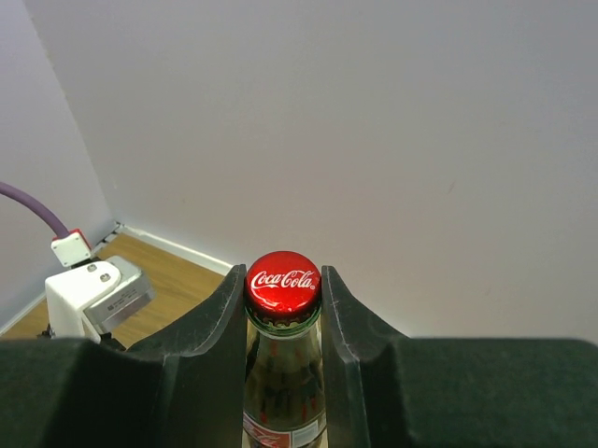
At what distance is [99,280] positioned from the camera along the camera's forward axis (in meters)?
0.23

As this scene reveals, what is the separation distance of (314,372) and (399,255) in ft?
1.46

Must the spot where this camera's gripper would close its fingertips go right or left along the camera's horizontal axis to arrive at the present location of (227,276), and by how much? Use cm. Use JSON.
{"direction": "left", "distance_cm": 2.0}

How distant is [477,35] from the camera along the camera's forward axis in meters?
0.35

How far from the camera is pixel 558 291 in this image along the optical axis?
1.618ft

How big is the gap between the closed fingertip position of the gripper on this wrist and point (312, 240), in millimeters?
476

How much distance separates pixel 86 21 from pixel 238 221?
1.237 ft

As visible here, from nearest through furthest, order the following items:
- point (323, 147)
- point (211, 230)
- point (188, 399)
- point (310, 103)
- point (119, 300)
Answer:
1. point (188, 399)
2. point (119, 300)
3. point (310, 103)
4. point (323, 147)
5. point (211, 230)

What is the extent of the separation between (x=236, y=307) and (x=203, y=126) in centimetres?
50.7

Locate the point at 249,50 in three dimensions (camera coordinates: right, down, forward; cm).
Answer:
(-6.4, -21.7, 45.1)

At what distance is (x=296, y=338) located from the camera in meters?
0.13

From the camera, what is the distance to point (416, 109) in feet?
1.37

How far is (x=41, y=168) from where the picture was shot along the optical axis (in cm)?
63.4

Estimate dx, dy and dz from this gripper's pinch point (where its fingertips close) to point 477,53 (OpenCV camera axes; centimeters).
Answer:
(18.0, -19.0, 20.9)

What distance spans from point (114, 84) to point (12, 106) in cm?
15.5

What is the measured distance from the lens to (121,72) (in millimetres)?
555

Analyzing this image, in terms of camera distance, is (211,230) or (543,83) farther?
(211,230)

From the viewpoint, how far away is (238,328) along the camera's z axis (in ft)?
0.35

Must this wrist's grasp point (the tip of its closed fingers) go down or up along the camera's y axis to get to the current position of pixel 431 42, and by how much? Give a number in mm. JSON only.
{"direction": "up", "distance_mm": 205}

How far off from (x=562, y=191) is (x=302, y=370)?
40.9 cm

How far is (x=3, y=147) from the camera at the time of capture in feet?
1.85

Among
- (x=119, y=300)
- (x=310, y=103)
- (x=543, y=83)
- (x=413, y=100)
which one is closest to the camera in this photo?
(x=119, y=300)

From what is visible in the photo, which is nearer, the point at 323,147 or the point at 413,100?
the point at 413,100

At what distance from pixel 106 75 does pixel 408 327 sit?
2.161 feet

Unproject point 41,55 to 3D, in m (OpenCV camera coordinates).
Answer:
(-0.412, -0.270, 0.574)

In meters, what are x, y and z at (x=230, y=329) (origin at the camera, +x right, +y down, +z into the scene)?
(-0.018, 0.027, 0.094)
